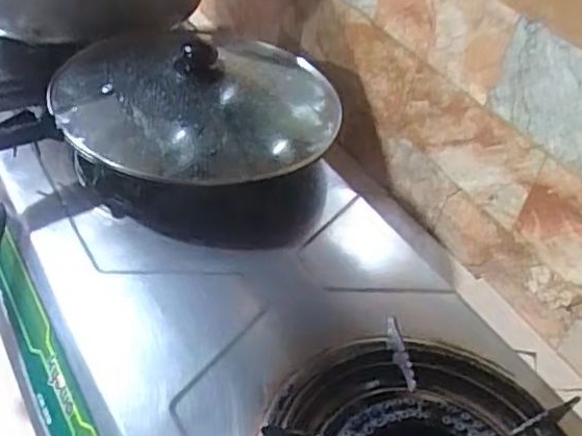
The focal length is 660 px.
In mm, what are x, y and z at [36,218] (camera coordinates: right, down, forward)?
(-248, 0, 636)

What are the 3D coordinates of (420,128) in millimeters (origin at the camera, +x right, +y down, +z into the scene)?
(151, -104, 788)

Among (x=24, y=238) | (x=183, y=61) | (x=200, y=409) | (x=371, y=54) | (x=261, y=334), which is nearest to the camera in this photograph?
(x=200, y=409)

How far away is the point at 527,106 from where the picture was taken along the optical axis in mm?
651

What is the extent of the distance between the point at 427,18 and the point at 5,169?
47.0 cm

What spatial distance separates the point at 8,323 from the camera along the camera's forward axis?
1.939ft

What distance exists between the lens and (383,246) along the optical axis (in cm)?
69.4

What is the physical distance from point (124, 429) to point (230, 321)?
12.3cm

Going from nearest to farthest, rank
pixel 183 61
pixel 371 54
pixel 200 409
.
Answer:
pixel 200 409, pixel 183 61, pixel 371 54

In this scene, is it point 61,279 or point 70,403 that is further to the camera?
point 61,279

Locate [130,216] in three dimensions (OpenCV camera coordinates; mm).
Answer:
(-155, -1, 633)

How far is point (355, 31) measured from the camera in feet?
2.759

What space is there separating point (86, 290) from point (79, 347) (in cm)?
6.9

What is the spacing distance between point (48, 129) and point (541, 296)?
0.518 meters

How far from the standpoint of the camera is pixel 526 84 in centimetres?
64.5

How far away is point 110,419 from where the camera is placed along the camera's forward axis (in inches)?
18.58

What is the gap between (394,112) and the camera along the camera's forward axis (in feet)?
2.710

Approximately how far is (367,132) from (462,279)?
22.9cm

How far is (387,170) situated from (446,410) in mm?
409

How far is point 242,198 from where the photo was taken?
629 millimetres

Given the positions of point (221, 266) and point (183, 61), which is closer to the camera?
point (221, 266)

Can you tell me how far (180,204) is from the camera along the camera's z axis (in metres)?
0.634
